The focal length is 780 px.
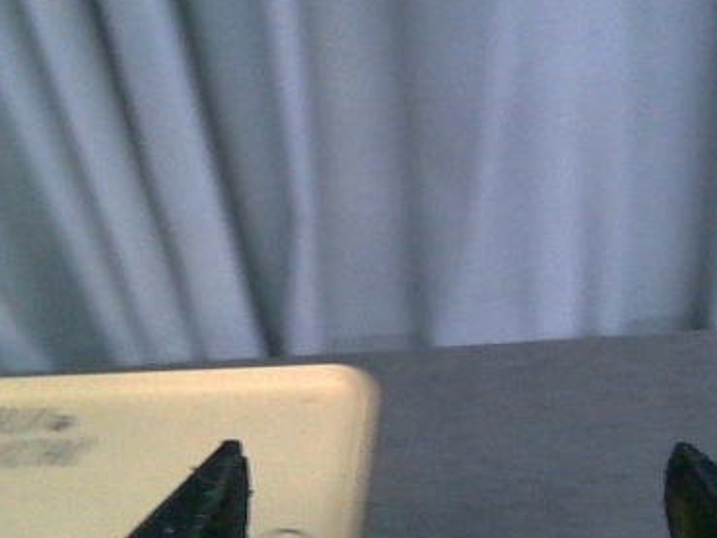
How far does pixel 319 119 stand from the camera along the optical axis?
1.479 feet

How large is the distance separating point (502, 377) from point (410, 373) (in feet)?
0.20

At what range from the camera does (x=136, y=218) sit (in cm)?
49.0

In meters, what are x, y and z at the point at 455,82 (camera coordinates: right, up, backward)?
(0.052, 0.099, -0.411)

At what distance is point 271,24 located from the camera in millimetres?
411

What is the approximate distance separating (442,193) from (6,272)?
309mm

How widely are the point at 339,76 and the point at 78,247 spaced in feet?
0.67

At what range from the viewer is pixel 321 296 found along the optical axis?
1.713ft

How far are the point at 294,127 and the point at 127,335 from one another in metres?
0.21

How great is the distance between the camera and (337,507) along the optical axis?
0.42 metres

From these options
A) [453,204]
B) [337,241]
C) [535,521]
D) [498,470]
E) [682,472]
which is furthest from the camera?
[337,241]

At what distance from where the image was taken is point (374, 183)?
0.48 meters

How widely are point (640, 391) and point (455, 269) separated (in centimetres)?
13.5

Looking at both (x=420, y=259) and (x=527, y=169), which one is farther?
(x=420, y=259)

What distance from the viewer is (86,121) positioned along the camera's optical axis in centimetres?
44.7

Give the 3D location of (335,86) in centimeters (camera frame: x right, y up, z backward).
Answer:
(-1.3, 10.3, -44.2)

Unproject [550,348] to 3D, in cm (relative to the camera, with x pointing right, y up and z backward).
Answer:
(12.8, -5.3, -50.8)

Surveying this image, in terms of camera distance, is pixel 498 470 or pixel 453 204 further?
pixel 453 204

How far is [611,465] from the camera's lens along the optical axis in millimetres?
417

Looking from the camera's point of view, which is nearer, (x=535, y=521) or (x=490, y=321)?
(x=535, y=521)

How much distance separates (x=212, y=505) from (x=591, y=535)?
34.4 cm

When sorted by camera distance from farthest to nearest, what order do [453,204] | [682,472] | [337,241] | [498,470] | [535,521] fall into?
1. [337,241]
2. [453,204]
3. [498,470]
4. [535,521]
5. [682,472]

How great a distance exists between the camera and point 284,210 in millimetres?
487
